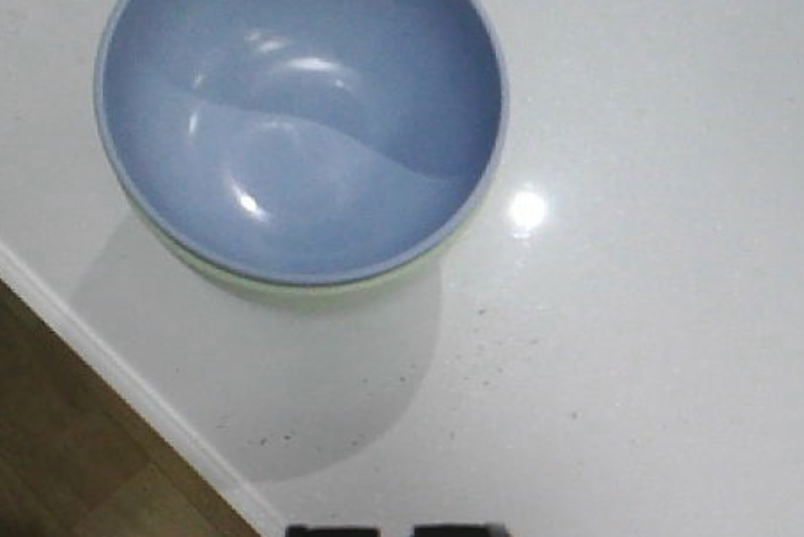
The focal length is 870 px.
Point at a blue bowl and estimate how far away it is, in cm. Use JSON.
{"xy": [300, 112], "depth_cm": 34.9}
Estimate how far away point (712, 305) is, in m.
0.35
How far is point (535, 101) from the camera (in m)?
0.38
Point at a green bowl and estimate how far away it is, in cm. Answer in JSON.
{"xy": [351, 284], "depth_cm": 28.2}
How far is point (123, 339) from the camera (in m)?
0.33
